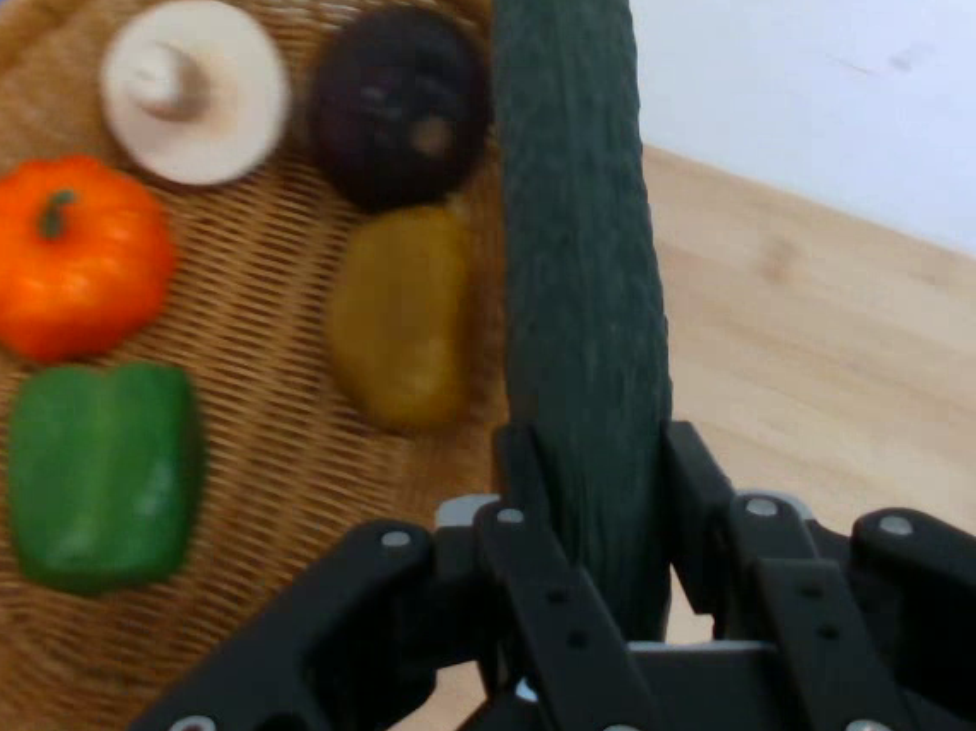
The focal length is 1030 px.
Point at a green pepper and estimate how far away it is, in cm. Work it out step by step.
Position in the image: (99, 472)
Endpoints: (105, 368), (105, 591)
Size in pixels = 591 − 368 = 223 px
True size ≈ 7.8 cm
Distance = focal length × true size ÷ size in pixels = 1030 × 7.8 ÷ 223 = 36.0 cm
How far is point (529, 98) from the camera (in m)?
0.206
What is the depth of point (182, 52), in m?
0.432
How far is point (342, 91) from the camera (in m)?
0.403
